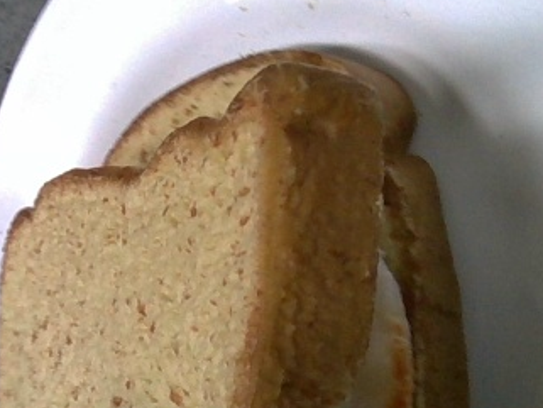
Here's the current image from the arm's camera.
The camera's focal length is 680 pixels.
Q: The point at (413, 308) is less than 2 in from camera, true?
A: No.
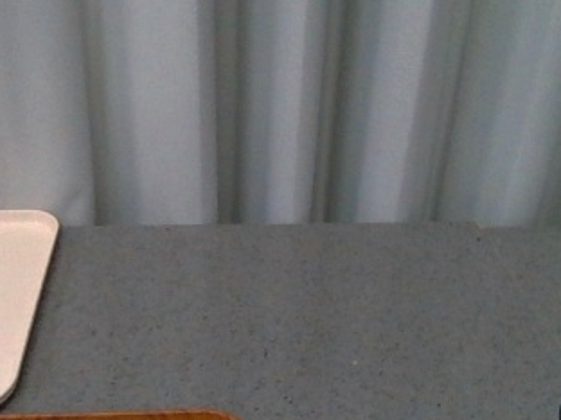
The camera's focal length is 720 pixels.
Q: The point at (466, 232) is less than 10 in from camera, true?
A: No.
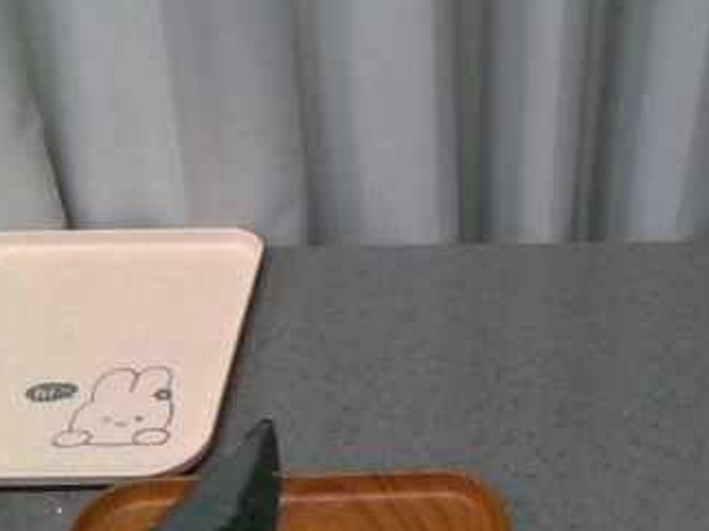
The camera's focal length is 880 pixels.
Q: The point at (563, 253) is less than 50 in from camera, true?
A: Yes.
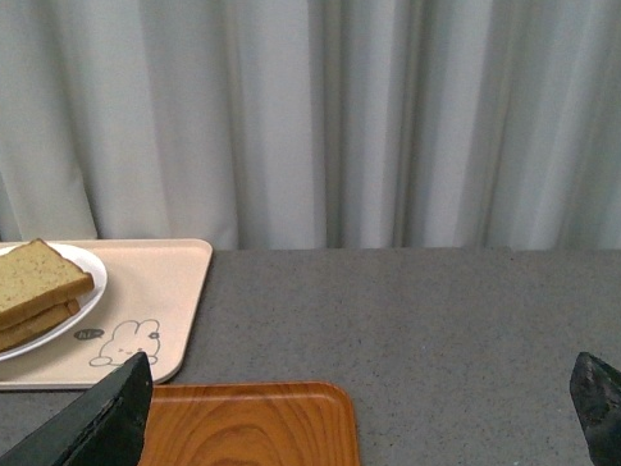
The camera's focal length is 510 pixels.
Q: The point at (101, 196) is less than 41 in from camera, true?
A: Yes.
